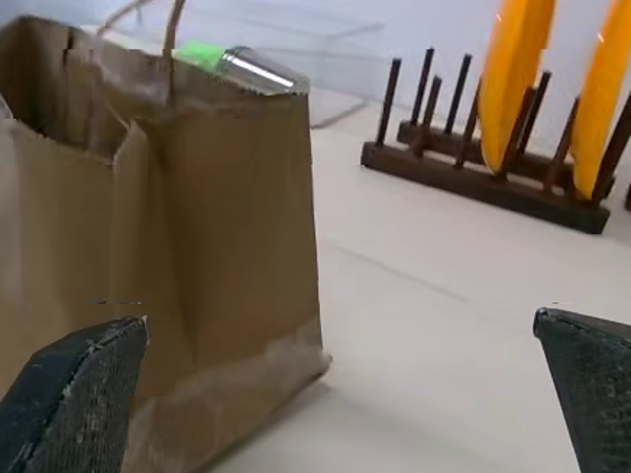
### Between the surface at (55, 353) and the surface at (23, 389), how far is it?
0.009 metres

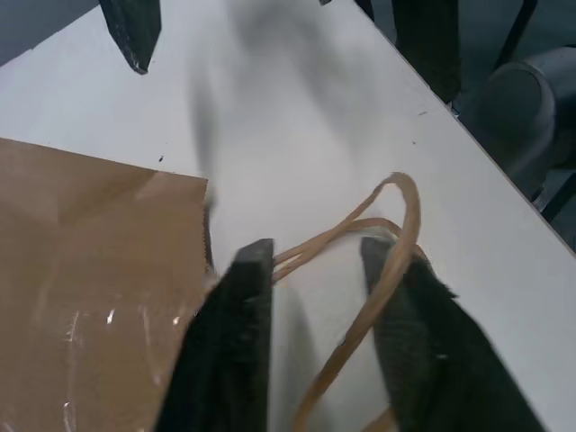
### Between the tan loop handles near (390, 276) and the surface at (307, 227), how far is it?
0.066 metres

